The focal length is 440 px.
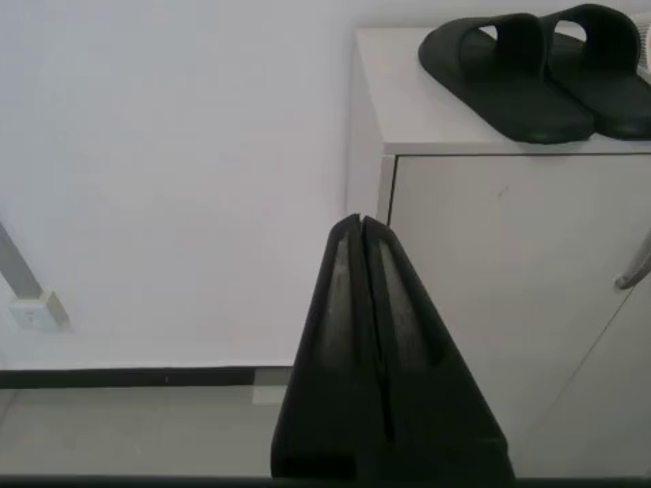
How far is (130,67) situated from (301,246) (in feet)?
1.059

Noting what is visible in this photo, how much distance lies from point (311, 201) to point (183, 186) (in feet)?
0.572

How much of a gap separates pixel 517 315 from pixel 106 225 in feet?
1.817

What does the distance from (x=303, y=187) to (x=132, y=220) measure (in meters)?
0.252

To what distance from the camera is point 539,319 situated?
399 mm

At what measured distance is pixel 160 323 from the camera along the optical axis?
77.7 centimetres

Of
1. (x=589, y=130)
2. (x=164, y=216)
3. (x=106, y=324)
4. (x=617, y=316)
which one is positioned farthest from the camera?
(x=106, y=324)

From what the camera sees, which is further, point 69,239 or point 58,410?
point 58,410

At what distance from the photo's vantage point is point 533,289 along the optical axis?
370 mm

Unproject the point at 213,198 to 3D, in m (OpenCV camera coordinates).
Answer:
(-0.156, -0.063, 0.612)

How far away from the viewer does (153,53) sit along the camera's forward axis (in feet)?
1.612

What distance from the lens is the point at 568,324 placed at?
1.335 feet

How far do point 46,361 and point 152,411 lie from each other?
0.225 metres

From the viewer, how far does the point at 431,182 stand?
29.0cm

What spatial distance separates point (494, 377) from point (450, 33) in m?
0.337

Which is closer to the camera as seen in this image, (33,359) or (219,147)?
(219,147)

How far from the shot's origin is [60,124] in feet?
1.760

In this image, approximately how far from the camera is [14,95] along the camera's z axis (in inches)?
20.24

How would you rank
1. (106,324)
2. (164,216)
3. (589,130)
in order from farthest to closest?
(106,324) > (164,216) > (589,130)

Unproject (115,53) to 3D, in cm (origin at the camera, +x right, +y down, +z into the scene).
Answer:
(-23.4, -21.3, 49.0)

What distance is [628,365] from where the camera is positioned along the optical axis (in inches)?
18.16

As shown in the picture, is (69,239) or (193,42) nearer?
(193,42)

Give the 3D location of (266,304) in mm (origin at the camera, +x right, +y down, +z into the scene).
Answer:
(-102, 103, 753)
